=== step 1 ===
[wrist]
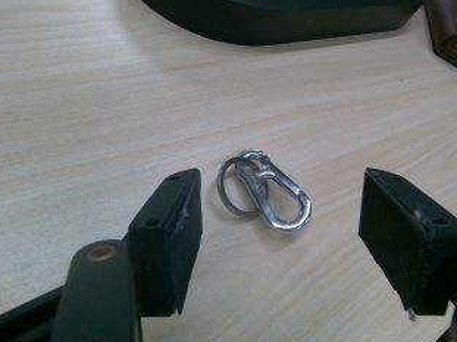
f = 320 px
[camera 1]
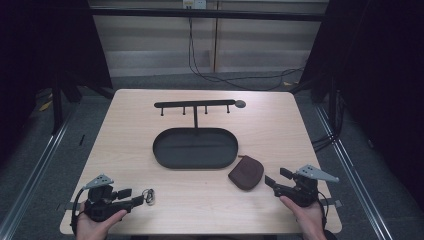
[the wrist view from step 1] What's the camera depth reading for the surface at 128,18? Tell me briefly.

The surface at 128,18 sits about 7.6 inches away.

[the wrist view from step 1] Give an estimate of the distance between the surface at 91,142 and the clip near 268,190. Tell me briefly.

About 3.4 inches apart.

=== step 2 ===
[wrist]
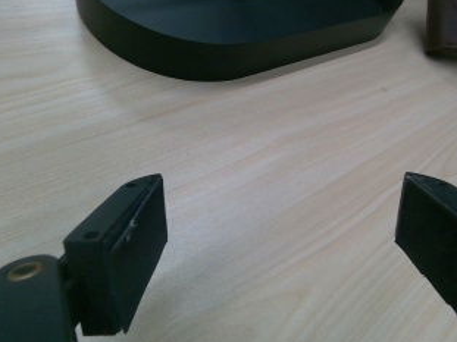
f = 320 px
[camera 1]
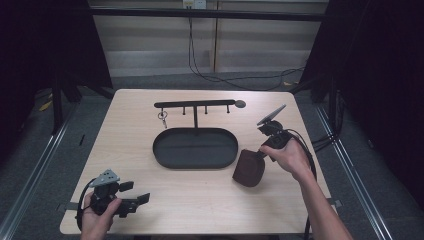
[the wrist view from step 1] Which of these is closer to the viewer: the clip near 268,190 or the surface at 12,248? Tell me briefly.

It's the surface at 12,248.

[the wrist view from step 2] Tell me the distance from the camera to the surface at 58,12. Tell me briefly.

It's roughly 8.2 inches from the lens.

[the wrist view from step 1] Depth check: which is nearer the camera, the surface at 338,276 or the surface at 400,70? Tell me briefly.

The surface at 338,276, by the look of it.

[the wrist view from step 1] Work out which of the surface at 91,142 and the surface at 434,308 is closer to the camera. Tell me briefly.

Should be the surface at 434,308.

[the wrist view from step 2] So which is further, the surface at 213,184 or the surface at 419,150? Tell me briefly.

The surface at 419,150 lies farther out.

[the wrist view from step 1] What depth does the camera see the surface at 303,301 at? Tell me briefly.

That's 5.7 inches.

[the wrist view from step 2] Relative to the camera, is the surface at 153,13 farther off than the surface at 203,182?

Yes.

